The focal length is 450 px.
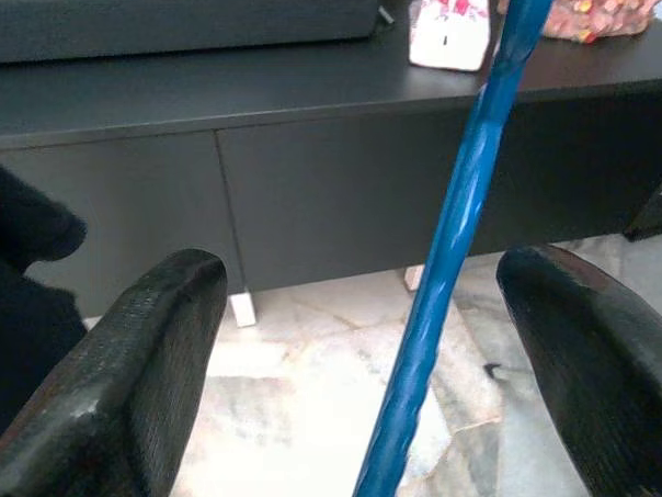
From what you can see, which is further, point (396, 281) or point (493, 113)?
point (396, 281)

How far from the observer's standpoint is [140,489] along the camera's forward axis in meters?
0.064

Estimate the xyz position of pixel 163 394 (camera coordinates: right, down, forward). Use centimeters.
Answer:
(-2.5, 2.2, 6.6)

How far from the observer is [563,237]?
800 mm

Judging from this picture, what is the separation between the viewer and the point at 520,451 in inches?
30.42

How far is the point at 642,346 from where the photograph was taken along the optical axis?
0.202ft

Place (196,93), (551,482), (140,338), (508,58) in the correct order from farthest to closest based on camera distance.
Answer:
(551,482) > (196,93) > (508,58) > (140,338)

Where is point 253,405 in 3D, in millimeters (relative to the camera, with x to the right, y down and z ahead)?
(-142, 287, 816)

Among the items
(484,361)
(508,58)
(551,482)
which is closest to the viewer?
(508,58)

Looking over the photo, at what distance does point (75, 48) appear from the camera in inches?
21.51

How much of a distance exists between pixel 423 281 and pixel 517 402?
33.23 inches

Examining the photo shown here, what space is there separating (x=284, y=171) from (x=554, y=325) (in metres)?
0.489

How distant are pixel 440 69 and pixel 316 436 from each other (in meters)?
0.624

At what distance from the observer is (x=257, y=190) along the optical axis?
560 mm

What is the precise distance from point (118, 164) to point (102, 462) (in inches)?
19.73

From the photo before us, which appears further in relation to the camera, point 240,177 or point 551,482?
point 551,482

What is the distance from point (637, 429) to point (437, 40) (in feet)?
1.841

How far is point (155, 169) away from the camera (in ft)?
1.670

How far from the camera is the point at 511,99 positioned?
9.7cm

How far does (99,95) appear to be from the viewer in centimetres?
50.3

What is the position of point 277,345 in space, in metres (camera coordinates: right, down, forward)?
(-0.107, 0.194, 0.897)

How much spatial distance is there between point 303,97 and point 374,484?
471 millimetres

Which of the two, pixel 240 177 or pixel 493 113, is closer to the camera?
pixel 493 113
